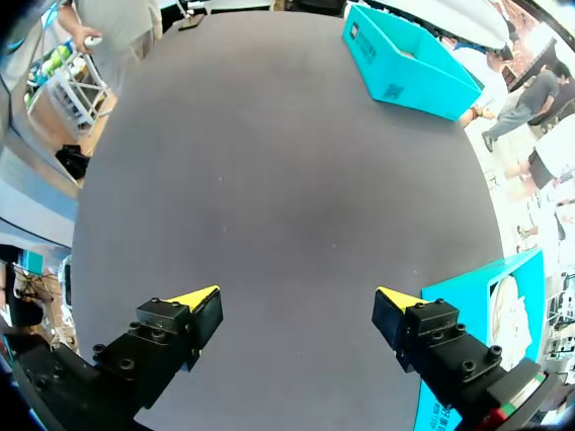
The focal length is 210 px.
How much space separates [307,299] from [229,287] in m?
0.108

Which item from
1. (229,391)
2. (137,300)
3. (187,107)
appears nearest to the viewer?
(229,391)

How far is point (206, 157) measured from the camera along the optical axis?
32.8 centimetres

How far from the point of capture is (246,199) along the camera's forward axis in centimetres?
31.2

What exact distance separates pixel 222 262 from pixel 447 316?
27.0cm

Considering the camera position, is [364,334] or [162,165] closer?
[364,334]

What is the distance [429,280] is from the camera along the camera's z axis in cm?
29.6

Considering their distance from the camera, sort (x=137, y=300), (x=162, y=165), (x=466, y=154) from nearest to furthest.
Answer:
(x=137, y=300) < (x=162, y=165) < (x=466, y=154)

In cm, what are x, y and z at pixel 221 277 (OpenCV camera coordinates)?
(-9.2, 8.5, 27.5)

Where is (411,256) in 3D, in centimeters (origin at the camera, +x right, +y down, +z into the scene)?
(20.5, 6.9, 30.6)

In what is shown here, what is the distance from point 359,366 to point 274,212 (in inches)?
10.65

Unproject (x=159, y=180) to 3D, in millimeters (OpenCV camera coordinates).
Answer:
(-216, -58, 309)

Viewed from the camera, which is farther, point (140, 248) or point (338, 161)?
point (338, 161)

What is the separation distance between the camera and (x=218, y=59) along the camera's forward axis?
418 millimetres

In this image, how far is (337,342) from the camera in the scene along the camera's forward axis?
0.259 m

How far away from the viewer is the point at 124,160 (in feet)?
1.031

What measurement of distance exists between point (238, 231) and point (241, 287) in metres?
0.080

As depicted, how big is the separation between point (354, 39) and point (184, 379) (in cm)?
84.2

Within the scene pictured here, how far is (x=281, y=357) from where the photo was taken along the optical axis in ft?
0.812

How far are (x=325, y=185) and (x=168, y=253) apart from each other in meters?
0.263

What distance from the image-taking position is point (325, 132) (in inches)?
14.30

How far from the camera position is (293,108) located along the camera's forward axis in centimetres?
37.5
